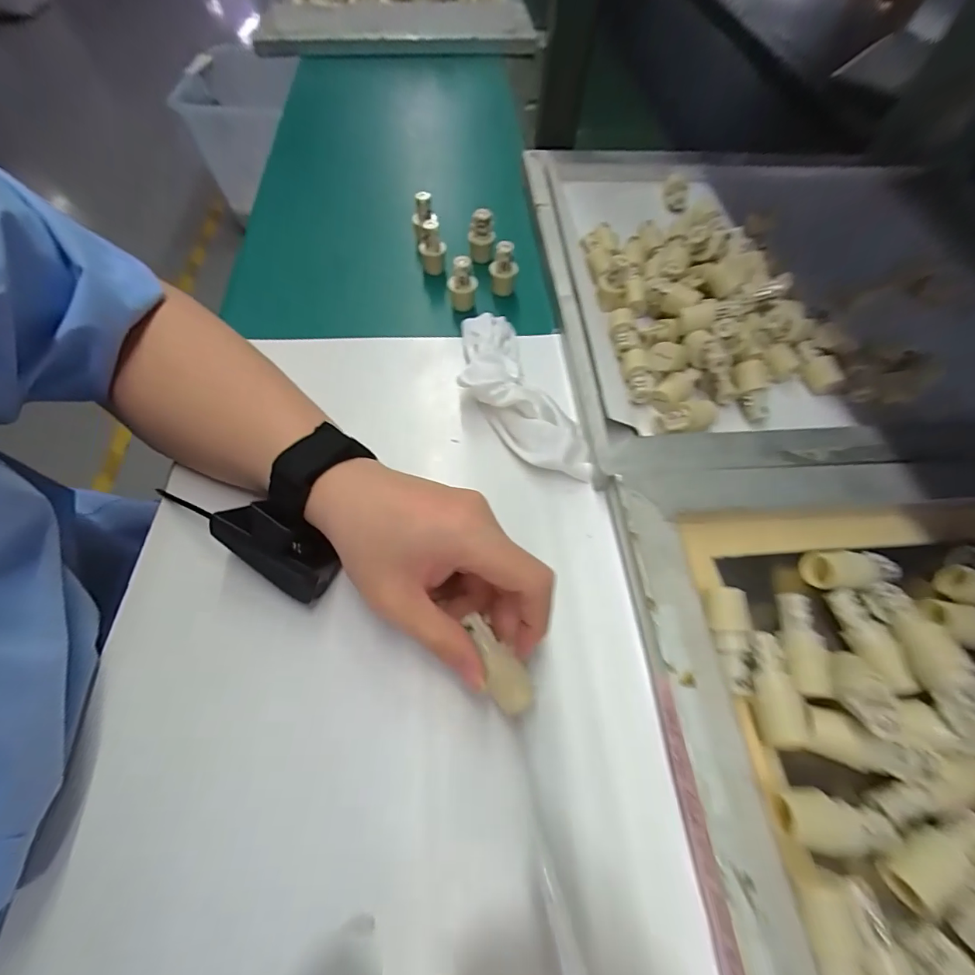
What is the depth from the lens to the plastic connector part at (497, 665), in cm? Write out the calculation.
Edge pixels: (478, 613), (516, 717)
True size parallel to the image plane ≈ 5.6 cm
Size in pixels = √((516 - 478)² + (717 - 613)²) = 111 px
Focal length ≈ 440 px
Distance = focal length · true size / size in pixels = 440 · 5.6 / 111 = 22.2 cm
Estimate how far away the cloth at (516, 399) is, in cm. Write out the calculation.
Edge pixels: (478, 315), (588, 482)
True size parallel to the image plane ≈ 14.8 cm
Size in pixels = √((588 - 478)² + (482 - 315)²) = 200 px
Distance = focal length · true size / size in pixels = 440 · 14.8 / 200 = 32.6 cm
